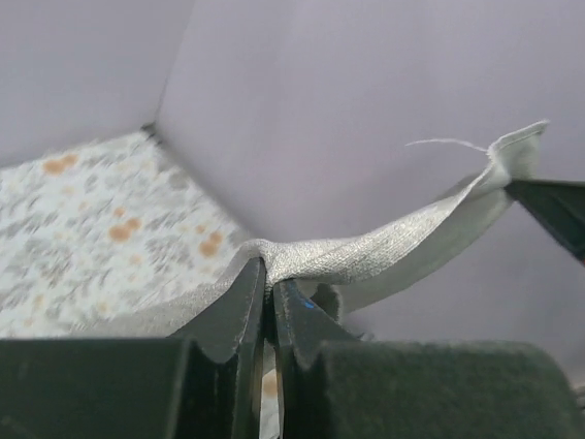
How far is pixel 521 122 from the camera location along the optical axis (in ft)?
2.001

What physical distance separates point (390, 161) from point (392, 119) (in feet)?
0.247

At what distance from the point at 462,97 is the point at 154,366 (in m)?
0.695

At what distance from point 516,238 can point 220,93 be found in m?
0.641

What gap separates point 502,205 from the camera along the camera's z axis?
0.384m

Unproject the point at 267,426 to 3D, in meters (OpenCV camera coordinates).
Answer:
(-0.043, 0.360, 0.699)

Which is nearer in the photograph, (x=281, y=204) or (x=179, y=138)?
(x=281, y=204)

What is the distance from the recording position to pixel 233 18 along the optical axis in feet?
2.621

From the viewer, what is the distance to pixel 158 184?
0.946 m

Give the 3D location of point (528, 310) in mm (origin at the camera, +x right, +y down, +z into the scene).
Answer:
(408, 157, 713)

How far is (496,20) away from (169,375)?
2.252 feet

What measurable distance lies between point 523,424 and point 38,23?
2.624 ft

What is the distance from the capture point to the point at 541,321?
708 millimetres

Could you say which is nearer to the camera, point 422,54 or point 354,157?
point 422,54

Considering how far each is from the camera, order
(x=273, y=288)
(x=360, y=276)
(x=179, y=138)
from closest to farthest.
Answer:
(x=273, y=288) → (x=360, y=276) → (x=179, y=138)

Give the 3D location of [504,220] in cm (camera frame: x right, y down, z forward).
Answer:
(34.8, 0.2, 68.1)

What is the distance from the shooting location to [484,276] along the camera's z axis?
0.732 m

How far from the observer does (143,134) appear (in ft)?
3.411

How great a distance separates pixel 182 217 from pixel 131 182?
0.466 feet

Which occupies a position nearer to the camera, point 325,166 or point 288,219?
point 325,166

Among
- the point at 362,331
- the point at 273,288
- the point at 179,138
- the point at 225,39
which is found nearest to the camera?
the point at 273,288

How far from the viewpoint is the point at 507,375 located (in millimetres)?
32

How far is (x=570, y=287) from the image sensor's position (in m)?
0.666
